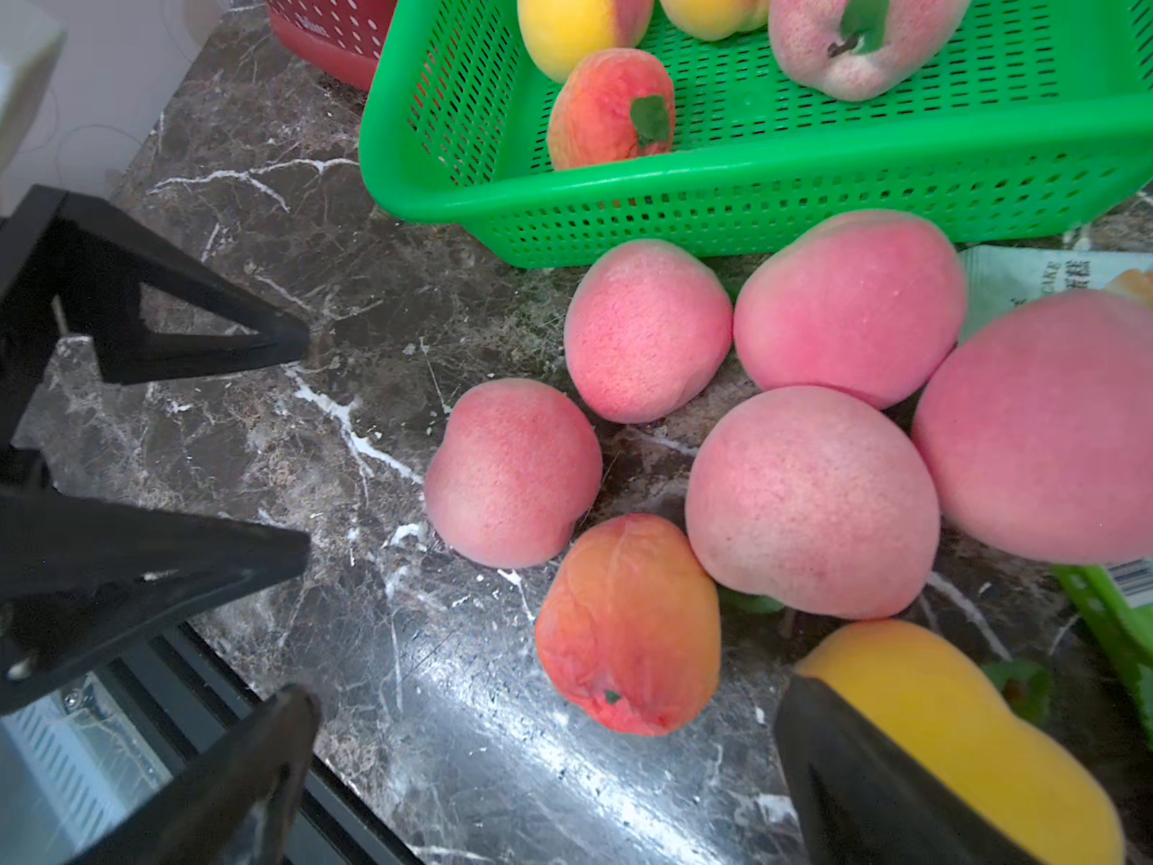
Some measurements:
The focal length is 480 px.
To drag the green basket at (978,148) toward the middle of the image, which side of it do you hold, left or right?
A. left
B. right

A

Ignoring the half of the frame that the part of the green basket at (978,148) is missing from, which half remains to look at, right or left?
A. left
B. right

B

